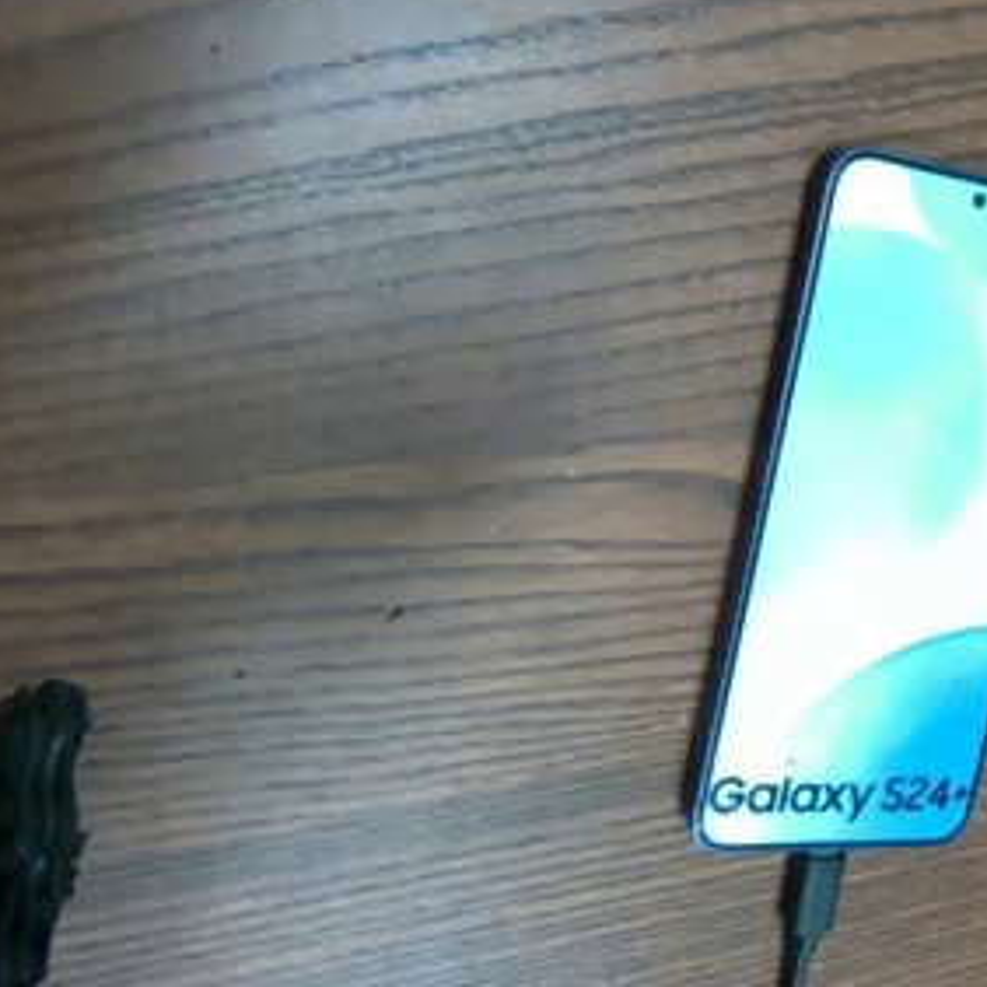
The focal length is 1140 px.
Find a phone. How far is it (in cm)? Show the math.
Pixel: (904, 512)
Endpoints: (821, 850), (969, 173)
Size in pixels = sqrt((969 - 821)**2 + (850 - 173)**2) = 693 px
True size ~ 15.7 cm
Depth = focal length * true size / size in pixels = 1140 * 15.7 / 693 = 25.8 cm
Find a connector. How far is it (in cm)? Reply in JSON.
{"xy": [810, 915], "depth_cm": 27.0}
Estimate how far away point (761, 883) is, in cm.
27.0
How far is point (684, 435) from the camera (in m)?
0.24
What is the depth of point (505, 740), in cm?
23.9
